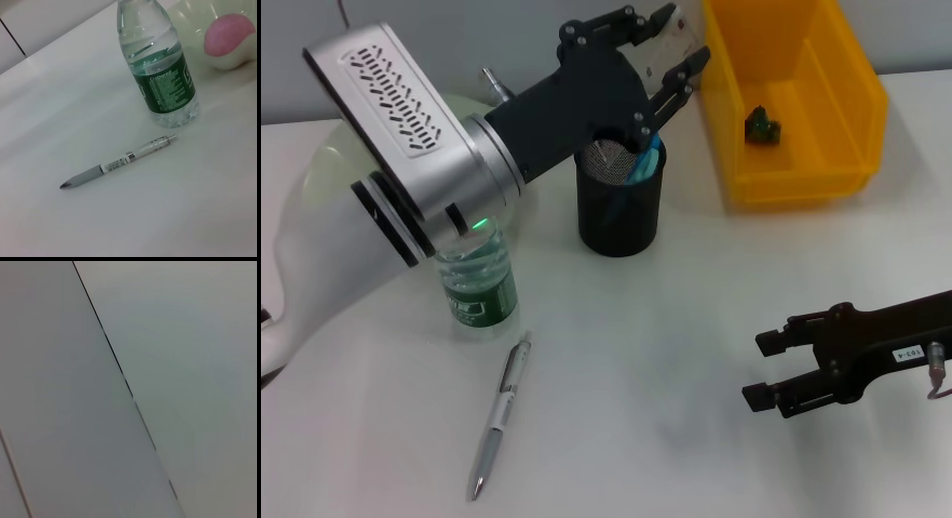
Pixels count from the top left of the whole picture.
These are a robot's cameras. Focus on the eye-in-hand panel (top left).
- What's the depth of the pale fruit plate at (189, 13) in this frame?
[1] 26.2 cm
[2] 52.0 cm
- 2
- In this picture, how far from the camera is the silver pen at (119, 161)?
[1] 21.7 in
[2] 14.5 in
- 2
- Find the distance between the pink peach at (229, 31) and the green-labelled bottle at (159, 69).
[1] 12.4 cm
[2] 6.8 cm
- 1
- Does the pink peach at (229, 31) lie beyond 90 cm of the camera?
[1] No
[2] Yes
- 1
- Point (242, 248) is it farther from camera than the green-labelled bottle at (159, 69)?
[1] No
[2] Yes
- 1
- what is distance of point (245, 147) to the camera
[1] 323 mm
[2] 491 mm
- 1
